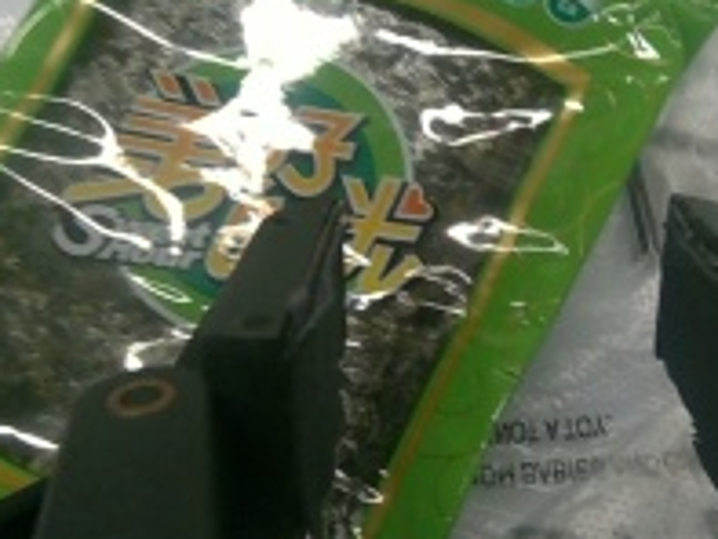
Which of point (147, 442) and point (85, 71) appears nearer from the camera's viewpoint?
point (147, 442)

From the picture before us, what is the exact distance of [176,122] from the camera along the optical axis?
135 mm

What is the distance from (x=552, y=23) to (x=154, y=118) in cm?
6.8

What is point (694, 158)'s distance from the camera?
137mm

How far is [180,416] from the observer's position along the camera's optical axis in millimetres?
66

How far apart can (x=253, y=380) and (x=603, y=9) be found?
9.0cm

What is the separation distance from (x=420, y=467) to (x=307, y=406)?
4.8cm

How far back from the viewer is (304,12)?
135mm

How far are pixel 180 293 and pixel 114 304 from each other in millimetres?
11

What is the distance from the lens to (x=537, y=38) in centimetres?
12.7

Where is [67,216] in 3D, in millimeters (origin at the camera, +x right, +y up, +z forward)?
(-47, 9, 134)

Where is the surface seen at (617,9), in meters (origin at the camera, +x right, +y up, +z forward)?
(0.043, 0.043, 0.126)

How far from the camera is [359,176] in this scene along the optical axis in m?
0.129

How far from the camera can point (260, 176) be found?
131 millimetres

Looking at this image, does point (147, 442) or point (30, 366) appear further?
point (30, 366)

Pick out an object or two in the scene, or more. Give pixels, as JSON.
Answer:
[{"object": "glossy green seaweed packet", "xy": [249, 216]}]

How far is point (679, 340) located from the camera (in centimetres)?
9.3
